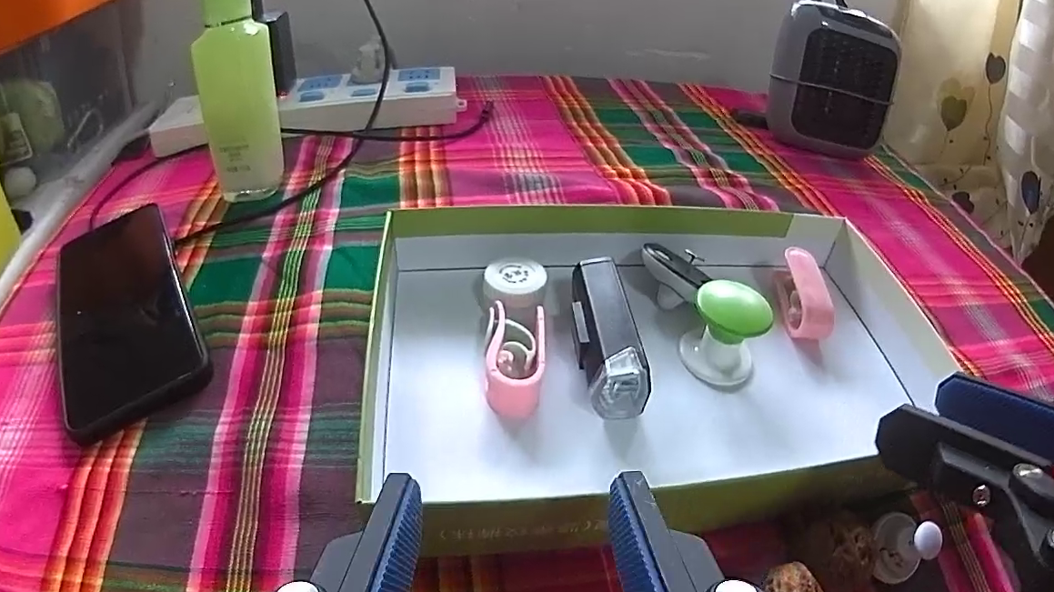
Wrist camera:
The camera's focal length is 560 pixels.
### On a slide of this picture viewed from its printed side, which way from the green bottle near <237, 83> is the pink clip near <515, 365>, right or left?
right

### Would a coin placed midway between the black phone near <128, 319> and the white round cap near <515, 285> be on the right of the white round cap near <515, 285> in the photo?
no

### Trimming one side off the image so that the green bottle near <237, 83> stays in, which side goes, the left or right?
right

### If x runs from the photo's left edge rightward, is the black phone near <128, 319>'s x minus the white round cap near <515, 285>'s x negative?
yes

